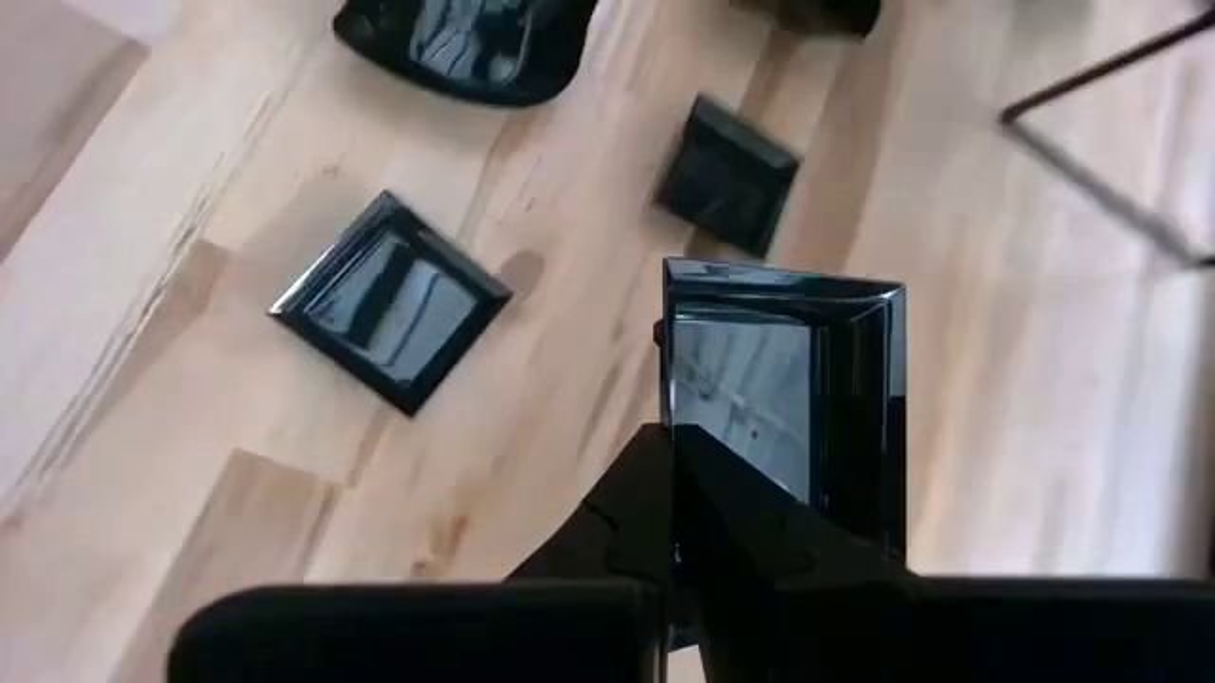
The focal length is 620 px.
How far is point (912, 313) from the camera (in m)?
0.338
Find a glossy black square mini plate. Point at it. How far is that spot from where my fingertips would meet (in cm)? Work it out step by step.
Where the fingertips would meet: at (679, 446), depth ≈ 10.9 cm
Glossy black square mini plate: at (393, 302), depth ≈ 23.6 cm
Ahead = object depth − fingertip depth = 23.6 − 10.9 = 12.7 cm
Right of the fingertips ≈ -9.7 cm
Down from the fingertips ≈ -3.4 cm
Distance = √(ahead² + right² + down²) = √(12.7² + (-9.7)² + (-3.4)²) = 16.3 cm
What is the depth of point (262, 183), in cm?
23.1
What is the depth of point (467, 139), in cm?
26.1
